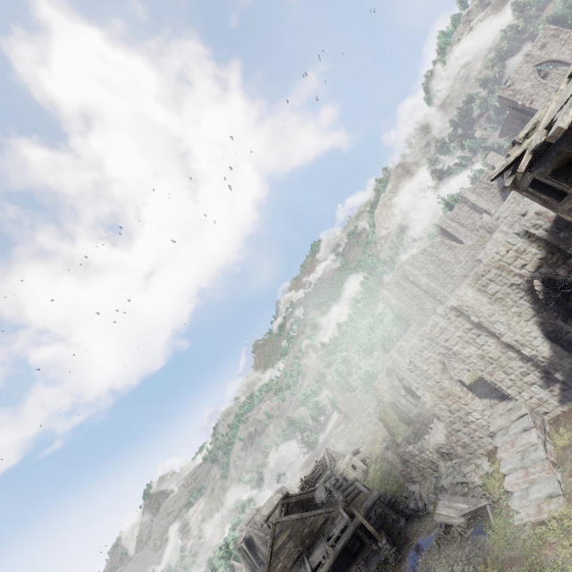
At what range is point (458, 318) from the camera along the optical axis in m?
16.3

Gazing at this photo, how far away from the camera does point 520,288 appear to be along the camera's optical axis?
553 inches

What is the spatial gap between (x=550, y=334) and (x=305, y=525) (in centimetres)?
2214

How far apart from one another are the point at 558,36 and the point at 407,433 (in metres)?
38.9

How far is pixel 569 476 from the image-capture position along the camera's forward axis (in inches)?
481

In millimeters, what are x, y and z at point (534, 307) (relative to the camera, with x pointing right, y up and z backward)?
(12103, -1021, -13906)

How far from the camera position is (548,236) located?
41.1 feet

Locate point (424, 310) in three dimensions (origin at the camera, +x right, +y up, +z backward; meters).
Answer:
(18.31, -3.24, -37.69)

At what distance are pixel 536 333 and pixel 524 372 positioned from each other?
2.55 meters

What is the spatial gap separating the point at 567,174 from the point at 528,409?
13.4 m

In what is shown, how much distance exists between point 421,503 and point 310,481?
33.3 metres

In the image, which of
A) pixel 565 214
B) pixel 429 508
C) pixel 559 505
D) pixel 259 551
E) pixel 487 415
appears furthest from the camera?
pixel 259 551

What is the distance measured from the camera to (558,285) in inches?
808

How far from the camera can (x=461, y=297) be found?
1555cm

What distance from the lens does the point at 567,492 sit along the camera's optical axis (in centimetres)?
1190

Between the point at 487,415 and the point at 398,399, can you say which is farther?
the point at 398,399

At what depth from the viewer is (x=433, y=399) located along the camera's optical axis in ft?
62.0

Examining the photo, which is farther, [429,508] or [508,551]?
[429,508]

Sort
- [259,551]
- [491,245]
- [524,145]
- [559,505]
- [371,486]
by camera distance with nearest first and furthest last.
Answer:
[524,145]
[559,505]
[491,245]
[371,486]
[259,551]

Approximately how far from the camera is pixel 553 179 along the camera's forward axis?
7.75 m

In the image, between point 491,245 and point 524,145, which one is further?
point 491,245

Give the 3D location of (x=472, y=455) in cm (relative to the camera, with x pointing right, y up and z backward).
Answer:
(1200, -1091, -1842)

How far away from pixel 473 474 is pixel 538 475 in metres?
5.43
